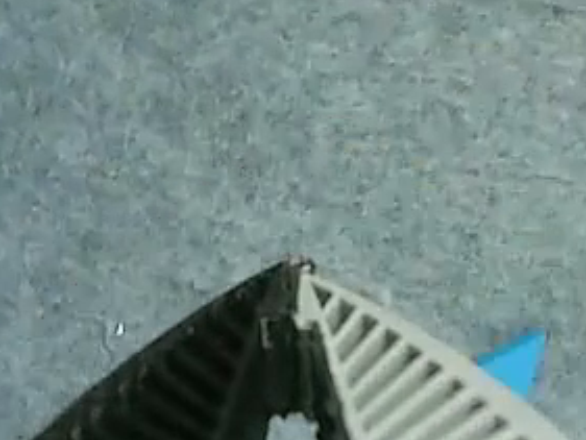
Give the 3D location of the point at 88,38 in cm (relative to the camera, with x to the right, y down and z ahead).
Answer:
(-5.6, -5.0, 26.0)

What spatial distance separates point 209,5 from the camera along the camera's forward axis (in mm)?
257

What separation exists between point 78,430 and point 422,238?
0.591 feet

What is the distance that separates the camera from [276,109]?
262 mm

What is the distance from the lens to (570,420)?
0.912ft

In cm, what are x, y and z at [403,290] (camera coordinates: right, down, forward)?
(3.2, 2.0, 27.1)

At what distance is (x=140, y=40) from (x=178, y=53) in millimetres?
11

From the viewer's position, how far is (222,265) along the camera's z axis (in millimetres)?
271

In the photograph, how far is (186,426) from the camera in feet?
0.329

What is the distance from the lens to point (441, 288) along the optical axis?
27.1cm

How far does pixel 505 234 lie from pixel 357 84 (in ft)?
0.198

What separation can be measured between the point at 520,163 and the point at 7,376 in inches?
6.27

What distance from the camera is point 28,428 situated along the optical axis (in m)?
0.285

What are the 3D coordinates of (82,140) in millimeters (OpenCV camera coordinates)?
(-59, -22, 265)

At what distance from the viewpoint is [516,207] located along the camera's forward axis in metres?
0.265

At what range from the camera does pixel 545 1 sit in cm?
25.3

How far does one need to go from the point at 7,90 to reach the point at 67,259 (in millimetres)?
50

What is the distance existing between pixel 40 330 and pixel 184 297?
0.139ft
